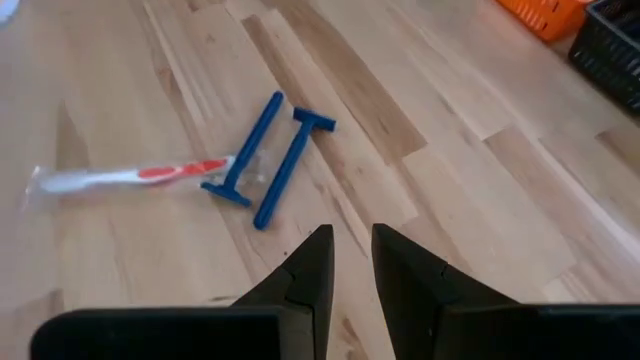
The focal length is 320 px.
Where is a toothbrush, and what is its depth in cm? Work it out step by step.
Position in the image: (65, 183)
Edges: (39, 185), (230, 166)
Size in the image = √((230 - 39)² + (185 - 166)²) = 192 px
Physical size ≈ 16.4 cm
Distance = focal length · physical size / size in the image = 320 · 16.4 / 192 = 27.3 cm
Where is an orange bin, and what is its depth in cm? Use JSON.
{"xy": [552, 18], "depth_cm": 31.1}
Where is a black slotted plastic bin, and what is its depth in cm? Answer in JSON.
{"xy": [605, 49], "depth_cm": 28.4}
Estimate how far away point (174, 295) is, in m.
0.233
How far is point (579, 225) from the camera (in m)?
0.252
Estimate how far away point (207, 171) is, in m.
0.271
